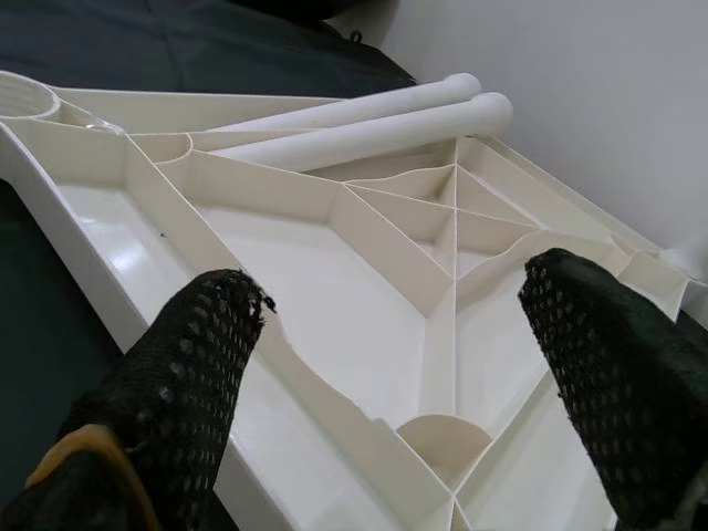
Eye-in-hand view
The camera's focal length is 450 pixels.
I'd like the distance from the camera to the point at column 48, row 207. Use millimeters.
179 millimeters
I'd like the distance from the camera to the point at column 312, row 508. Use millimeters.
141 millimeters
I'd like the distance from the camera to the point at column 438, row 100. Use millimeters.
427 millimeters
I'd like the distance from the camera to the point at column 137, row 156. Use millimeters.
220 millimeters
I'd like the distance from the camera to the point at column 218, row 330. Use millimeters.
79 millimeters
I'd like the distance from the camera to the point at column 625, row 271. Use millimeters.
382 millimeters
